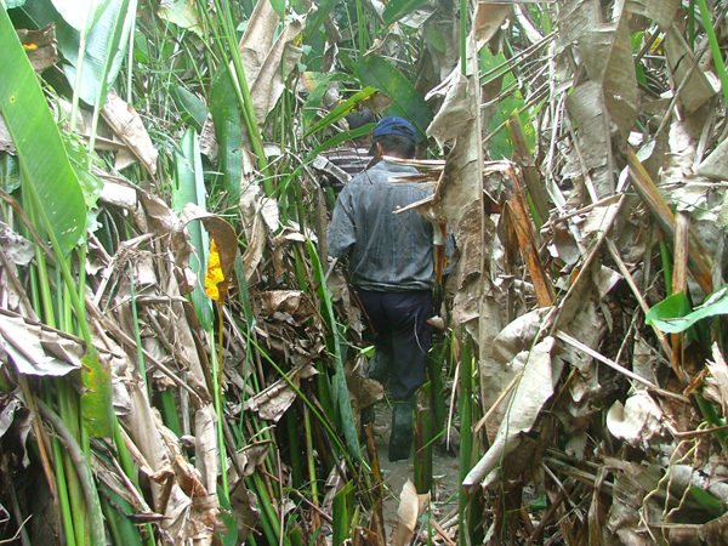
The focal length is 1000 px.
Camera-to-denim jacket at 382,232 range, in m?
Answer: 4.96 m
Say the depth of the surface at 300,458. [m]
Answer: 4.24 m
Next, the distance between the denim jacket at 382,232 and the tall grass blade at 339,363. [m]
Answer: 1.08 m
Of the man at 391,267 and the surface at 38,49, which one is farther from the camera?
Answer: the man at 391,267
Let me know the depth of the tall grass blade at 339,363. [m]
Answer: 4.06 m
Are the camera and the surface at 83,402 less than 6 m apart? Answer yes or no.
Answer: yes
I want to know how far the surface at 646,283 is from the camera. [m]
Answer: 3.14 m
